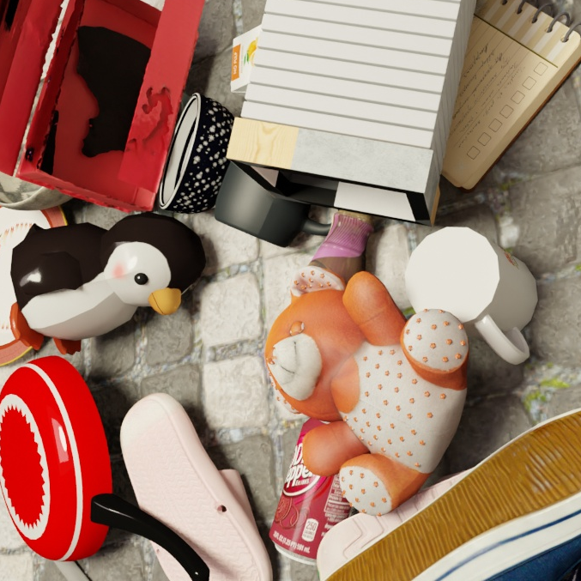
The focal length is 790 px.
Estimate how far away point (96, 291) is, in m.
0.734
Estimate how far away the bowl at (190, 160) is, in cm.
79.7
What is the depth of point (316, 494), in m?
0.632
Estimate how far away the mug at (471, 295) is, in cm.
60.7
